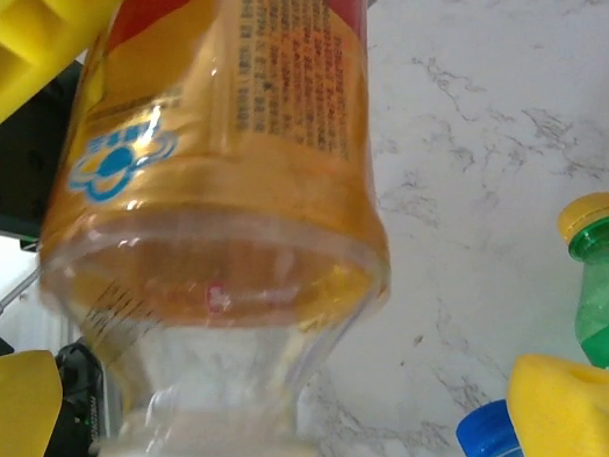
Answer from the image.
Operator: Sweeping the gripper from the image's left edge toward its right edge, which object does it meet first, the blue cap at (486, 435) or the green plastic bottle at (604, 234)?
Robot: the blue cap
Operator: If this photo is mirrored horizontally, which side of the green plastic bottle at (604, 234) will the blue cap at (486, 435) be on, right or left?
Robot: right
